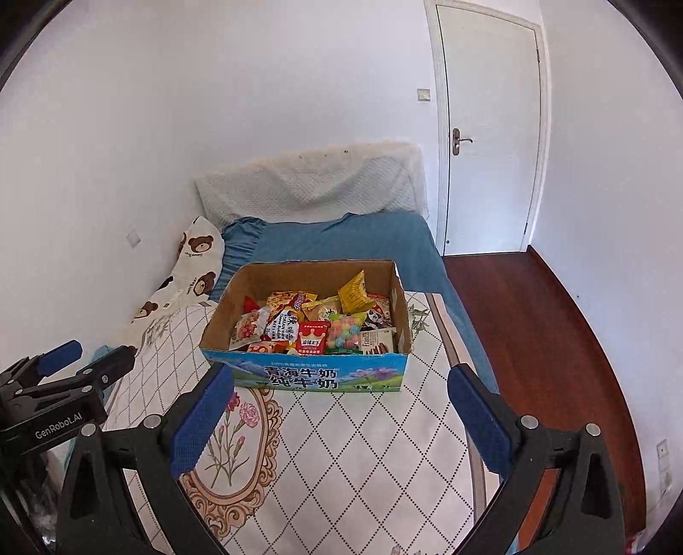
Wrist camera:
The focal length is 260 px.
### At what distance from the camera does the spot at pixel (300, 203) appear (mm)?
1689mm

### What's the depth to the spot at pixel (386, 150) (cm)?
147.7cm

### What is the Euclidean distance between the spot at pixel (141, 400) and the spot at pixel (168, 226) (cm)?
129.0cm

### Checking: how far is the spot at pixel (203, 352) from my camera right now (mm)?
379mm

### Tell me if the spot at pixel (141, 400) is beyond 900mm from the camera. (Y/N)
N

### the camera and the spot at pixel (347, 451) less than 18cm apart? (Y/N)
N

